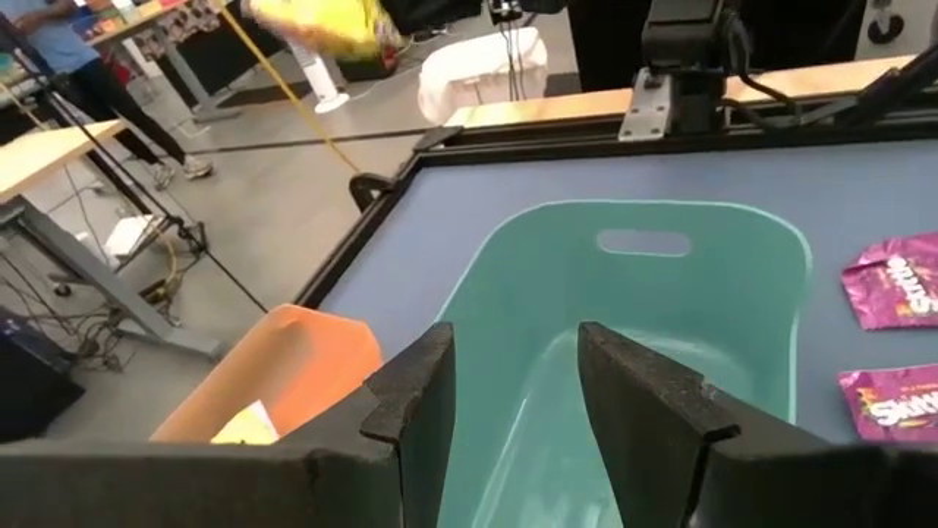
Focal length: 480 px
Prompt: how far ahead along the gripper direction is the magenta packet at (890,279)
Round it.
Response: around 22 cm

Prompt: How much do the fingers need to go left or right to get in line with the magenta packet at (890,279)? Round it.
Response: 29 cm right

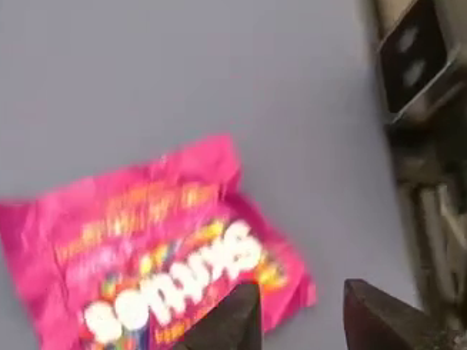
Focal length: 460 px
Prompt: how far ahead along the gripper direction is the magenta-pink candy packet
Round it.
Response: around 5 cm

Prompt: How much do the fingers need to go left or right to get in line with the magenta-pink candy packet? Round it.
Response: 5 cm left

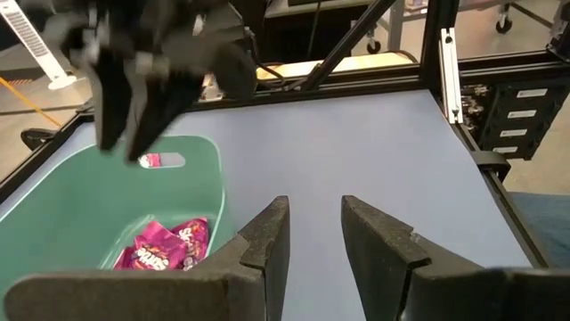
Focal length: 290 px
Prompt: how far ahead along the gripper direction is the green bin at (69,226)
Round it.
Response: around 17 cm

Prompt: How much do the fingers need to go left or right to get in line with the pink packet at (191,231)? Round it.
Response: 13 cm left

